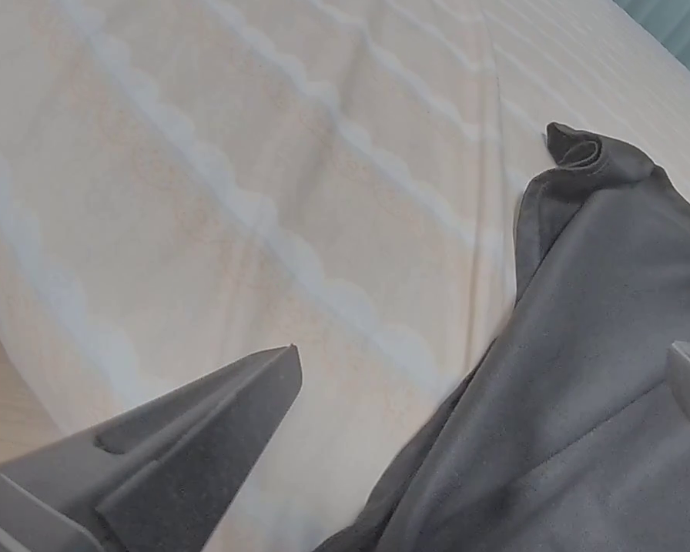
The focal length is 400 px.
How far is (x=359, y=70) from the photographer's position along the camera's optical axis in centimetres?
23.1

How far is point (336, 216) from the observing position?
18.5 cm

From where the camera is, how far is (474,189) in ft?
0.710

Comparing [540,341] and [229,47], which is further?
[229,47]

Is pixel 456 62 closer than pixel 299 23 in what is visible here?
No

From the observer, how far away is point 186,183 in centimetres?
16.7

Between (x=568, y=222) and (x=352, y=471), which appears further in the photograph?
(x=568, y=222)

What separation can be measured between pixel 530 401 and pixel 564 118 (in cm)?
26.5

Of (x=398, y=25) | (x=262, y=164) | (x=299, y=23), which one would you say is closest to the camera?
(x=262, y=164)

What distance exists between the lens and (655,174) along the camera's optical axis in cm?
28.2

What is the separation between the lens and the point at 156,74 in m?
0.182

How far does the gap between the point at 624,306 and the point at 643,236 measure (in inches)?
3.36

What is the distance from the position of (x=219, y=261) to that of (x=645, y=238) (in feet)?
0.895

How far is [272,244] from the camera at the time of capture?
168 mm

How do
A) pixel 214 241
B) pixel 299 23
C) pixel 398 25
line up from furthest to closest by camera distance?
pixel 398 25
pixel 299 23
pixel 214 241

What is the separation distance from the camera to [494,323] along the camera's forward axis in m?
0.180

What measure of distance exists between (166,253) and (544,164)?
241mm

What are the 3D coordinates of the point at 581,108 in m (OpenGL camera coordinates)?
(0.231, 0.161, -0.322)

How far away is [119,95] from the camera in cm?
17.0

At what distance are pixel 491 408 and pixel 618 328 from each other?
10.0cm

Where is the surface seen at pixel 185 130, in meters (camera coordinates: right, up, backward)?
(-0.075, 0.060, -0.175)

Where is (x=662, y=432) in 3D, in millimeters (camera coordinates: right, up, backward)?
(155, -95, -168)

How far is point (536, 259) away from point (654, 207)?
0.169 metres
